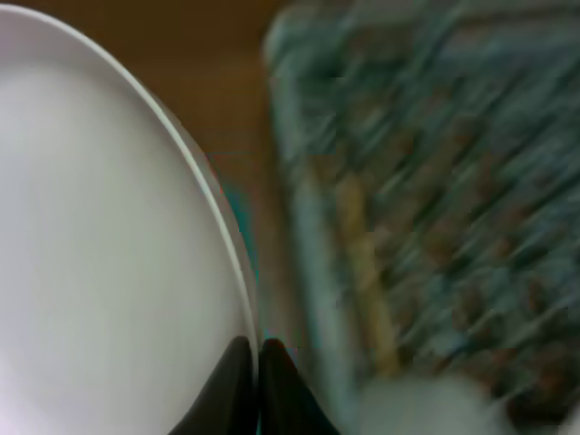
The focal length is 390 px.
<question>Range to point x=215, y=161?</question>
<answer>39.6 centimetres</answer>
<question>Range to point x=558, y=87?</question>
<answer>41.1 centimetres</answer>
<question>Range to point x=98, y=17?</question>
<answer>36.4 centimetres</answer>
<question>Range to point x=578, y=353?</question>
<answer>32.2 centimetres</answer>
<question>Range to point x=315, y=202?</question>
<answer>36.4 centimetres</answer>
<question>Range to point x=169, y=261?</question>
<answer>13.5 centimetres</answer>
